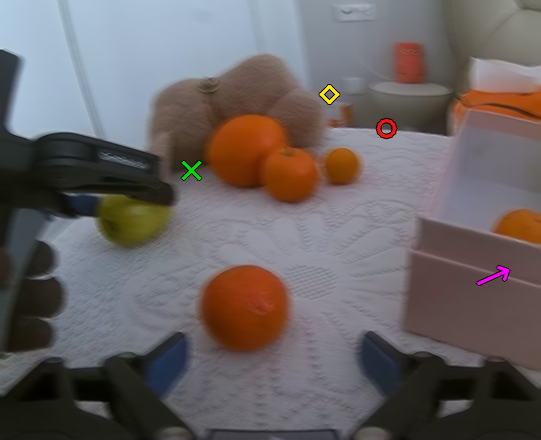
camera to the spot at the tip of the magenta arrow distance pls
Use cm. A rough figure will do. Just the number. 11
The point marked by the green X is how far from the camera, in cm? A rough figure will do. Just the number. 39
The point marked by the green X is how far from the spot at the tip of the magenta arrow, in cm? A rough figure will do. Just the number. 35
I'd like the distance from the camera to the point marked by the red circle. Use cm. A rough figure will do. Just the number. 157
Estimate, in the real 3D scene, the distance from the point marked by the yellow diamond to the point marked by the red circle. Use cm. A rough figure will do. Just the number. 33
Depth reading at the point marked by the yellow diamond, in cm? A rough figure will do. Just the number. 164
